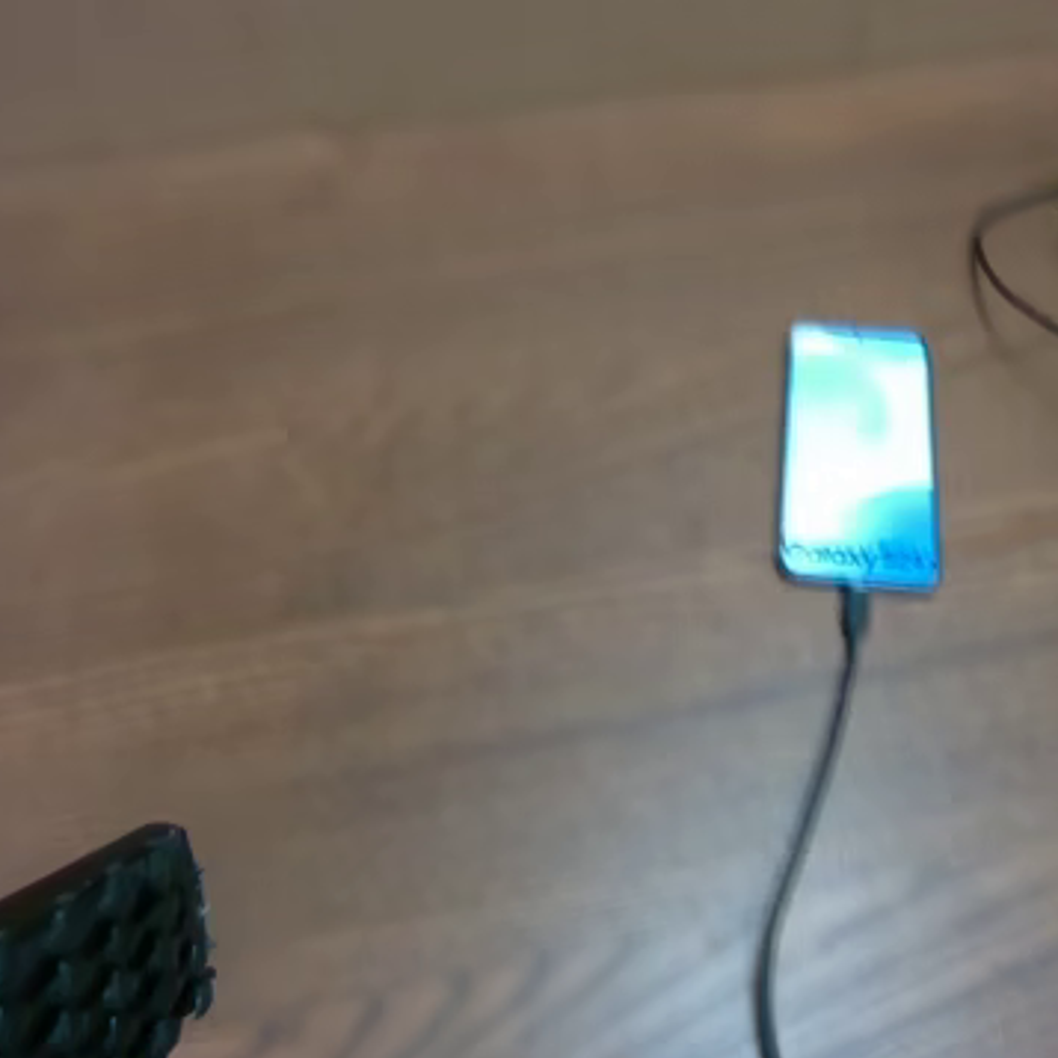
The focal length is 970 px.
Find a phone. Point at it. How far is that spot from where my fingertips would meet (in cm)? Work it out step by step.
Where the fingertips would meet: pixel (659, 876), depth ≈ 9.5 cm
Phone: pixel (860, 428), depth ≈ 49.0 cm
Forward = object depth − fingertip depth = 49.0 − 9.5 = 39.5 cm
Right of the fingertips ≈ 9.8 cm
Down from the fingertips ≈ -8.8 cm
Distance = √(forward² + right² + down²) = √(39.5² + 9.8² + (-8.8)²) = 41.6 cm
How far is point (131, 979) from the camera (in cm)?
8.1
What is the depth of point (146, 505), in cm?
46.7
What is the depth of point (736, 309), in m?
0.55
